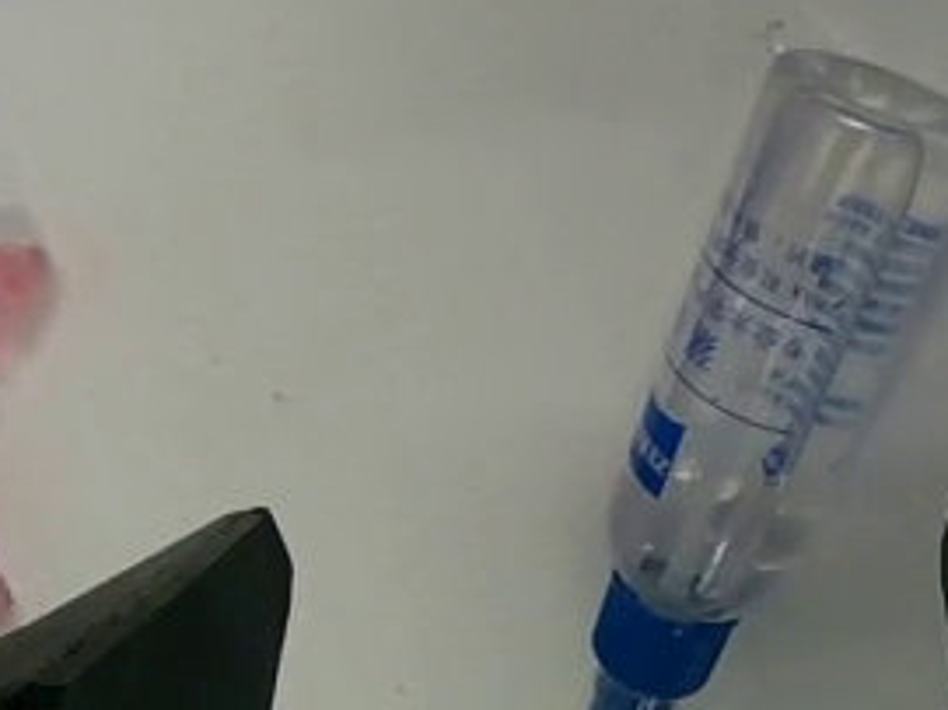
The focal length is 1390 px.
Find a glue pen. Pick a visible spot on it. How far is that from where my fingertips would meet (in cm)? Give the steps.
Where the fingertips would meet: at (612, 535), depth ≈ 14.9 cm
Glue pen: at (778, 365), depth ≈ 19.5 cm
Forward = object depth - fingertip depth = 19.5 - 14.9 = 4.6 cm
Right of the fingertips ≈ 2.2 cm
Down from the fingertips ≈ -1.8 cm
Straight-line distance = √(forward² + right² + down²) = √(4.6² + 2.2² + (-1.8)²) = 5.4 cm
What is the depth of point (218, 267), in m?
0.263
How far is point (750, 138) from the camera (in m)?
0.211
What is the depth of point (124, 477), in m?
0.292
